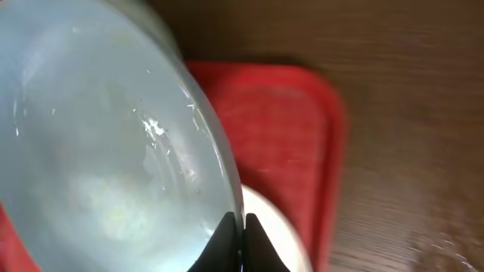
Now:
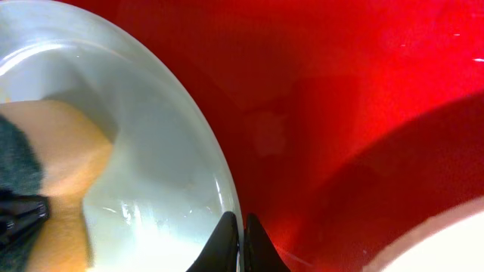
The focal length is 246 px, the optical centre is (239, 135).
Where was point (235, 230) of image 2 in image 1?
on the gripper
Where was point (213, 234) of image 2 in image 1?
on the gripper
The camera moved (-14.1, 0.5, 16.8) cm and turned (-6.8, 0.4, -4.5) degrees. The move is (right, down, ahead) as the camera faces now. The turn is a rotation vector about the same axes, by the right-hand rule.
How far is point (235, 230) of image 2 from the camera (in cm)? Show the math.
Same point in image 1: it moves with the camera, so can't triangulate
Depth by eye ~ 8.2 cm
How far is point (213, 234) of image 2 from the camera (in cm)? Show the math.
Same point in image 1: it moves with the camera, so can't triangulate
Depth by eye ~ 7.3 cm
